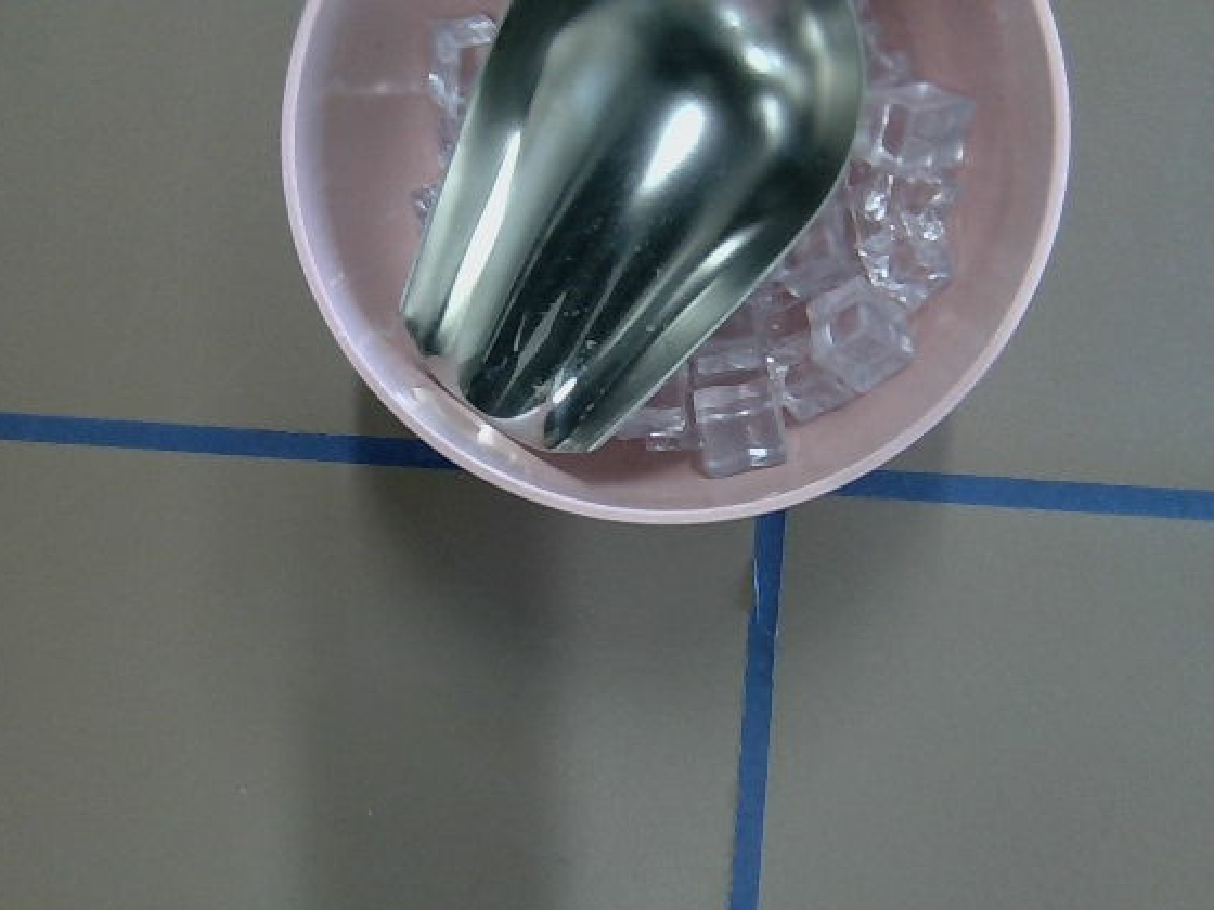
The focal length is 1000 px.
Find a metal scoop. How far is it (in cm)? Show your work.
Location: (653, 146)
Edge pixels: (460, 142), (779, 254)
Size in the image = √((779 − 460)² + (254 − 142)²) = 338 px
Physical size ≈ 9.2 cm
Distance from the camera = focal length × physical size / size in the image = 1000 × 9.2 / 338 = 27.2 cm
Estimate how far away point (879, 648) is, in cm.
34.6
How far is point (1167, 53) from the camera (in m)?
0.340
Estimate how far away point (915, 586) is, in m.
0.345
